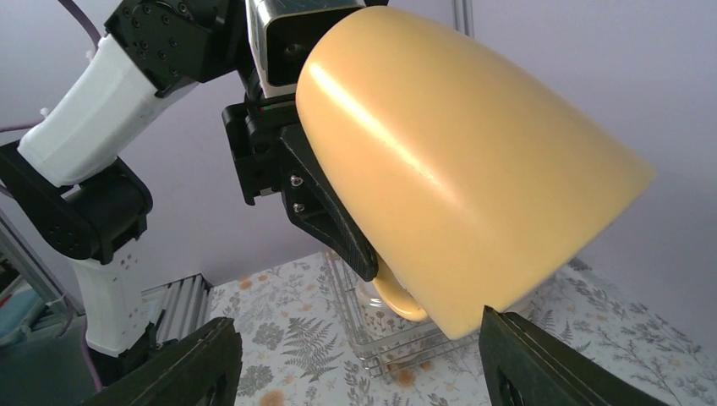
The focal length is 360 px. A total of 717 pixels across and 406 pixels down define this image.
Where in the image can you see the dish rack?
(440, 340)

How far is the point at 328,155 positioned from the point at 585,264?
0.679m

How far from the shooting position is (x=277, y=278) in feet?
2.647

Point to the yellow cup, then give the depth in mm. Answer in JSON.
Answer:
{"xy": [456, 169], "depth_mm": 91}

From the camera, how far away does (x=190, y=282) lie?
2.808ft

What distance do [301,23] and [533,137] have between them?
9.3 cm

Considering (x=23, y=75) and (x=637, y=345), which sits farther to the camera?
(x=23, y=75)

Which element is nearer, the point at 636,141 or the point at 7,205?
the point at 636,141

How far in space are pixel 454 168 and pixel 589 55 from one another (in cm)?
55.6

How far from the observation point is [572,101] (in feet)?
1.852

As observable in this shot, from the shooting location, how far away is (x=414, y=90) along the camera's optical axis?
0.330ft

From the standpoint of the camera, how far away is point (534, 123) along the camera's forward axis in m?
0.092

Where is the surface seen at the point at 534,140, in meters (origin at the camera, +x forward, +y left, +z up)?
(0.089, -0.043, 0.016)

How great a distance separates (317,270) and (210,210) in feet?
0.913

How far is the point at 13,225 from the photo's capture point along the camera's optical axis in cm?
73.4

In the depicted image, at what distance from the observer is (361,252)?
6.31 inches

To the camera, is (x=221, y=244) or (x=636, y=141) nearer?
(x=636, y=141)

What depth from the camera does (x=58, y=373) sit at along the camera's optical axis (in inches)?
27.01

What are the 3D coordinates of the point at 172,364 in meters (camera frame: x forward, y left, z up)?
(0.067, 0.035, -0.029)
